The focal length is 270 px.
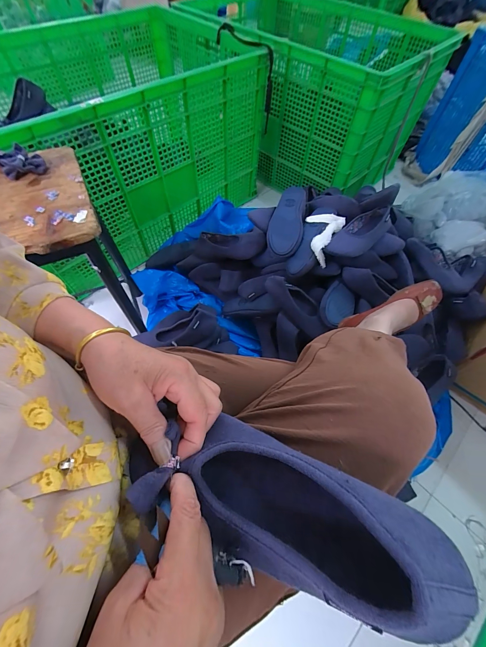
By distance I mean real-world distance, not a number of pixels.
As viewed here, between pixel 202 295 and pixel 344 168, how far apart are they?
788 millimetres

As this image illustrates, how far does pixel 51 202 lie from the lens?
48.7cm

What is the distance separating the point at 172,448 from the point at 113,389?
6.9 centimetres

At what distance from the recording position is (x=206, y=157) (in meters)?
1.006

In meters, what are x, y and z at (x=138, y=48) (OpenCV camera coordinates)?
(-0.470, -1.238, 1.192)

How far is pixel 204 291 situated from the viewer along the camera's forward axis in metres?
1.004

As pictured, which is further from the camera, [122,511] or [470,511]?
[470,511]

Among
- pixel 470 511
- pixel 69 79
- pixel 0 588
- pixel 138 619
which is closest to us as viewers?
pixel 0 588

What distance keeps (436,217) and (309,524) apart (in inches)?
50.24

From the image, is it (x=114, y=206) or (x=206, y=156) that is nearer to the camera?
(x=114, y=206)

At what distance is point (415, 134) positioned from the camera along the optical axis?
4.987ft

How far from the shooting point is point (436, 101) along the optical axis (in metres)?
1.646

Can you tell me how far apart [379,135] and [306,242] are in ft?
2.425

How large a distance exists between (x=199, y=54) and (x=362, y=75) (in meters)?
0.777

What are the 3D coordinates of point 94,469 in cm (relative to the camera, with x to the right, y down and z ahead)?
(-11.0, 10.9, 19.7)

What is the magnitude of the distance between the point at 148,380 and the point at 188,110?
38.00 inches

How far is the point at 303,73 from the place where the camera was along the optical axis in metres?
1.075

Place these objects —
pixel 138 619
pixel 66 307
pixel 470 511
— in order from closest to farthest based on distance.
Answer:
pixel 138 619, pixel 66 307, pixel 470 511

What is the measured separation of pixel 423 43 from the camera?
3.720 ft

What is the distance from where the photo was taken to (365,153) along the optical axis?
1.103m

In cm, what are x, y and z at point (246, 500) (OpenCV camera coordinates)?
(0.3, 15.0, 22.5)

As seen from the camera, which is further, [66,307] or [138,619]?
[66,307]

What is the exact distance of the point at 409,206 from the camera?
1.221 meters
